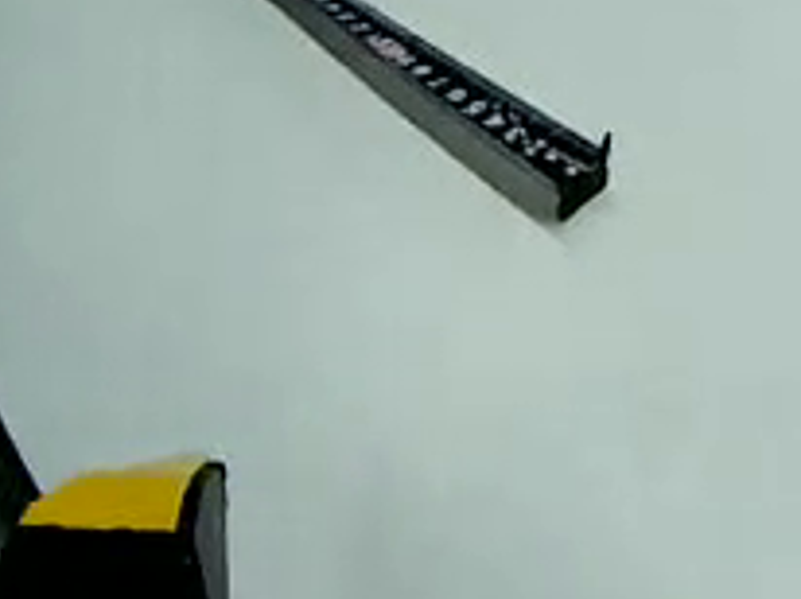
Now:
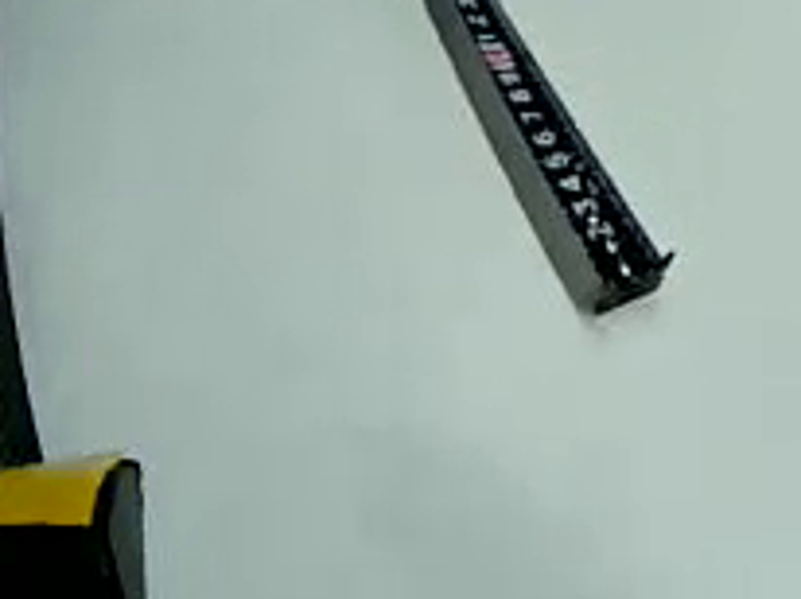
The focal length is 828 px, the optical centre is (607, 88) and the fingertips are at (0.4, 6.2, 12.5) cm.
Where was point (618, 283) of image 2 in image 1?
[569, 185]
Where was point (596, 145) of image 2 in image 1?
[503, 85]
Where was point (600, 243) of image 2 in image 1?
[541, 156]
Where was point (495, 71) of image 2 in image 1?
[390, 60]
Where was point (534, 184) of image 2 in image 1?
[458, 133]
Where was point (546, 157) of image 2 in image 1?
[465, 108]
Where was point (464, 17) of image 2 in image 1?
[347, 29]
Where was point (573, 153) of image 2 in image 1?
[487, 97]
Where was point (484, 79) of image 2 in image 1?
[381, 69]
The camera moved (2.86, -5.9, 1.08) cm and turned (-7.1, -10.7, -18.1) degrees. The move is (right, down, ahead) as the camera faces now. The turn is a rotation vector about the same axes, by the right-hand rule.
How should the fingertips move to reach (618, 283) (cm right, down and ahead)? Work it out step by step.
Match in image 1: (569, 185)
Lens distortion: small
Corrected for the turn = (569, 185) rotated by (7.1, 10.7, 18.1) degrees = (710, 91)
Disparity in y = 91 - 283 = -192 px
Pixels from centre = 91 - 88 = 3 px
Depth = (focal length · move down - pixels from centre · move ahead) / disparity = (828 · (-5.9) - 3 · 1.08) / (-192) = (-4885.2 - 3.24) / (-192) = -4888.44 / (-192) = 25.5 cm
Right of the camera = (x - centre x) · depth / focal length = (618 - 607) · 25.5 / 828 = 0.3 cm
Down from the camera = (y - centre y) · depth / focal length = (283 - 88) · 25.5 / 828 = 6.0 cm
From the fingertips = (right, down, depth) - fingertips = (0.3, 6.0, 25.5) - (0.4, 6.2, 12.5) = (-0.1, -0.2, 13.0) cm
If I closed now, would that point be between the fingertips? no
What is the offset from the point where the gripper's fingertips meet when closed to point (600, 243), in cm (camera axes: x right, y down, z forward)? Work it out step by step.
Match in image 1: (541, 156)
Lens distortion: small
Corrected for the turn = (541, 156) rotated by (7.1, 10.7, 18.1) degrees = (692, 55)
Disparity in y = 55 - 243 = -188 px
Pixels from centre = 55 - 88 = -33 px
Depth = (focal length · move down - pixels from centre · move ahead) / disparity = (828 · (-5.9) - (-33) · 1.08) / (-188) = (-4885.2 - (-35.64)) / (-188) = -4849.56 / (-188) = 25.8 cm
Right of the camera = (x - centre x) · depth / focal length = (600 - 607) · 25.8 / 828 = -0.2 cm
Down from the camera = (y - centre y) · depth / focal length = (243 - 88) · 25.8 / 828 = 4.8 cm
From the fingertips = (right, down, depth) - fingertips = (-0.2, 4.8, 25.8) - (0.4, 6.2, 12.5) = (-0.6, -1.4, 13.3) cm
If I closed now, would that point be between the fingertips? no
